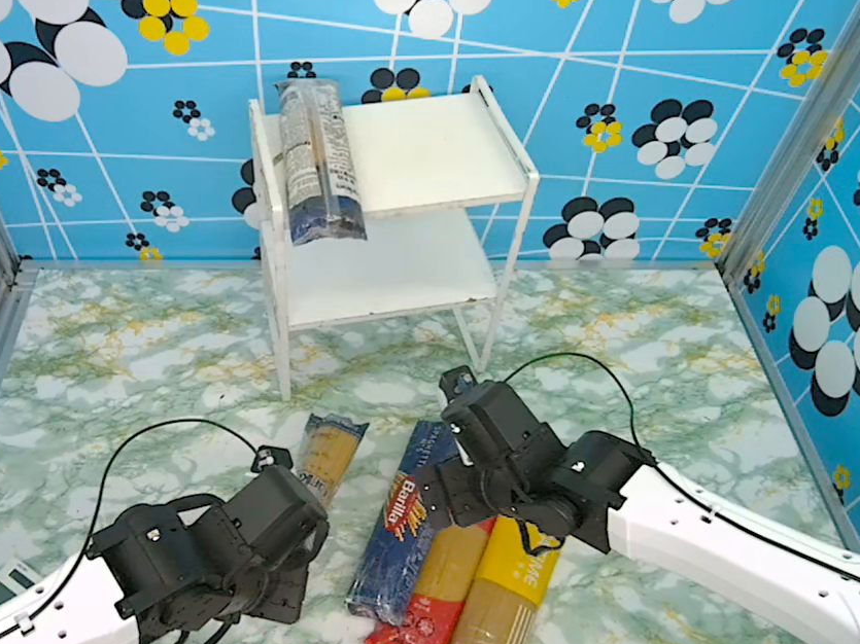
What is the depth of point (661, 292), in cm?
119.1
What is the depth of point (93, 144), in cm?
109.6
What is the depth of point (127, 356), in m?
1.12
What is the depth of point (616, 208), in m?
1.19
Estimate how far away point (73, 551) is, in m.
0.93
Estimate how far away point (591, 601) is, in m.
0.88
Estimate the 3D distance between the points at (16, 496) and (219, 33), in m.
0.65
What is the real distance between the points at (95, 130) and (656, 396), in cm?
88.0
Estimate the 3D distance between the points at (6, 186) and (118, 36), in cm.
32.2
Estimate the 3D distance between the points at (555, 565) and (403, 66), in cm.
66.6
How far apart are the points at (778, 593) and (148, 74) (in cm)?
90.4
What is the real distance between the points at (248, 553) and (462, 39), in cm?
72.7
